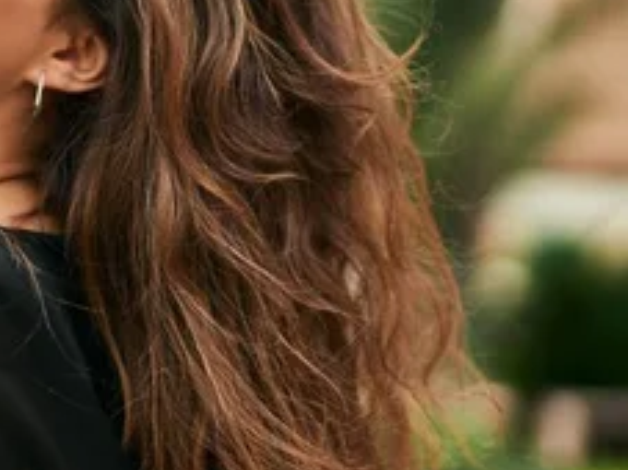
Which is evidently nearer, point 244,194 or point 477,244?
point 244,194

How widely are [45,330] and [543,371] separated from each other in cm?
1525

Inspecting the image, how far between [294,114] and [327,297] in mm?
149

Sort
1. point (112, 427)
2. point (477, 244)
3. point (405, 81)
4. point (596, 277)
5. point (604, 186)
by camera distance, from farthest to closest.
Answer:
point (604, 186) > point (596, 277) > point (477, 244) > point (405, 81) > point (112, 427)

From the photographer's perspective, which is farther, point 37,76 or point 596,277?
point 596,277

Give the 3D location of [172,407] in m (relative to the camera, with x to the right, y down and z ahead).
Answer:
(-0.10, 0.13, 1.51)

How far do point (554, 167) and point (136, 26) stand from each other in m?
19.7

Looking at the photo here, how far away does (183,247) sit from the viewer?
5.06 feet

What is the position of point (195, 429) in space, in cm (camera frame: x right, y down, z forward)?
(-9, 14, 152)

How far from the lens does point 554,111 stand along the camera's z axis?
14727 mm

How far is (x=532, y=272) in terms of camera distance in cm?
1659

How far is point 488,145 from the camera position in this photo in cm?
1412

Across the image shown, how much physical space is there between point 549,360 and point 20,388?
50.2 ft

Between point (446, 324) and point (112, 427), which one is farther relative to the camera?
point (446, 324)

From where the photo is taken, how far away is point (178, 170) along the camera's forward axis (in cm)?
156

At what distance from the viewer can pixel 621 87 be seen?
22.3 metres

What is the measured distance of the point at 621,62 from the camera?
2371 cm

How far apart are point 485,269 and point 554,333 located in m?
1.18

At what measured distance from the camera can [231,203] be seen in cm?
157

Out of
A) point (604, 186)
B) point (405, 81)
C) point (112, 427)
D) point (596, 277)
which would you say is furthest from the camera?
point (604, 186)

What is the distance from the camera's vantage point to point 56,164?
1588 mm

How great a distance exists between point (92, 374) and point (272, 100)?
0.27 m

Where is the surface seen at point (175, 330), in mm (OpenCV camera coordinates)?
(-101, 70, 1525)
